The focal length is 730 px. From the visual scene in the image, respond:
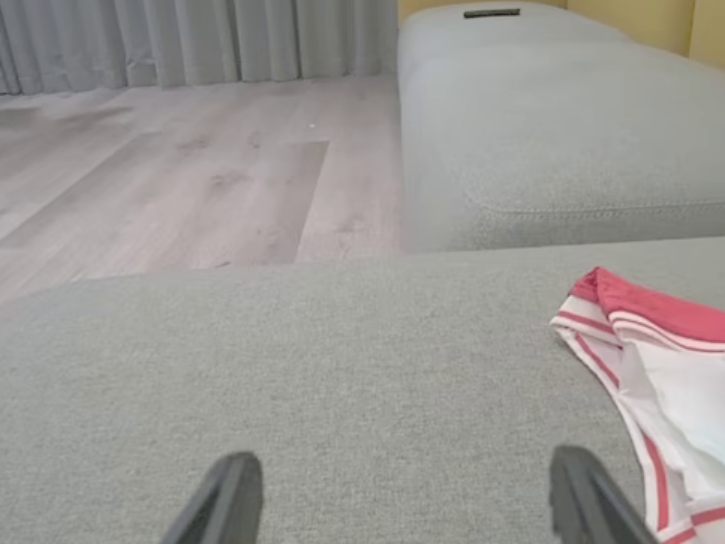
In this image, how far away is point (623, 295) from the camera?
33.4 cm

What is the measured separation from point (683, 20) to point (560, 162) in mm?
1157

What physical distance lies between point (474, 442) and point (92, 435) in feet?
0.57

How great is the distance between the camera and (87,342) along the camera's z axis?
1.411ft

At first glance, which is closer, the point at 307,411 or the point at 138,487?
the point at 138,487

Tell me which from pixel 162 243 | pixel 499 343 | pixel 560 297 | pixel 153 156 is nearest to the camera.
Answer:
pixel 499 343

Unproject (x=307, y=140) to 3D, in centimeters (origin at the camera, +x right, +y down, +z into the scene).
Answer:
(-18.5, -44.3, 265.8)

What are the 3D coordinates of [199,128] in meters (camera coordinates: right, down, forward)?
(-0.613, -0.533, 2.952)

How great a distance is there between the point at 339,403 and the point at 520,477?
0.10 m

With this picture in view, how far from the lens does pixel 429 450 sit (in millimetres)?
296

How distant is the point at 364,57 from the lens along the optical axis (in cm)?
394.3

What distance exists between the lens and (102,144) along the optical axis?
2.79 m

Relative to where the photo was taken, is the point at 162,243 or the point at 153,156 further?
the point at 153,156

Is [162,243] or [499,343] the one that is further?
[162,243]

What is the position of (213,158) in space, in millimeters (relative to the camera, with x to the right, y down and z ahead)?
(-478, -357, 2490)

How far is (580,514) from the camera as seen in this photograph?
8.6 centimetres

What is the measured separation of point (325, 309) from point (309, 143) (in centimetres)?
223.0

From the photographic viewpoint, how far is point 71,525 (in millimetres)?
277

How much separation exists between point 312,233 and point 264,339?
1365mm

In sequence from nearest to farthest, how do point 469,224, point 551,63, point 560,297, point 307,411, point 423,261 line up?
1. point 307,411
2. point 560,297
3. point 423,261
4. point 469,224
5. point 551,63

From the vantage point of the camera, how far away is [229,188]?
214.5cm

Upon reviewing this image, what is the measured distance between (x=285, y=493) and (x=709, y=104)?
35.21 inches

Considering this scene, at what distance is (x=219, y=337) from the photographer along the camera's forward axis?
0.41 metres
